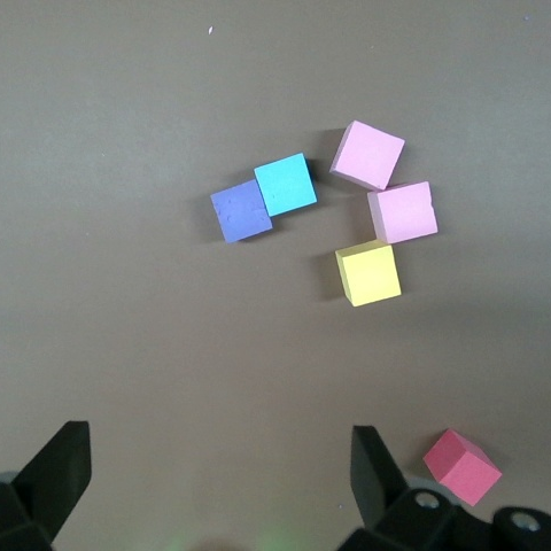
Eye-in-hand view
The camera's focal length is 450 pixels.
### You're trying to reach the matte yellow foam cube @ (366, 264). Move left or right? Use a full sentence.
To line up with the matte yellow foam cube @ (366, 264), the gripper must shift right.

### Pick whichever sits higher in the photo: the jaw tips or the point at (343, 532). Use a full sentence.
In the photo, the jaw tips appear higher than the point at (343, 532).

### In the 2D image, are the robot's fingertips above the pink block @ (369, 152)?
No.

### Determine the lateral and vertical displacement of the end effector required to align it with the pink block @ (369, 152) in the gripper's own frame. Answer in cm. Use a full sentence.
The alignment correction needed for the pink block @ (369, 152) in gripper coordinates is 14.8 centimeters to the right and 17.9 centimeters up.

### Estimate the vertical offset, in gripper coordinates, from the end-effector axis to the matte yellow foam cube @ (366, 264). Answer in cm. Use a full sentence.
The TCP, moving up or down in the end effector's frame to center on the matte yellow foam cube @ (366, 264), needs to go 4.8 centimeters up.

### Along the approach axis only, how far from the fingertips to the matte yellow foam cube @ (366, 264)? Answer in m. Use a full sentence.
Measured along the approach axis, the fingertips are short of the matte yellow foam cube @ (366, 264) by 0.378 meters.

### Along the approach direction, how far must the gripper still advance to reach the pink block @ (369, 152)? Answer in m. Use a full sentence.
Only counting the approach direction, the pink block @ (369, 152) is forward of the fingertip plane by 0.365 meters.

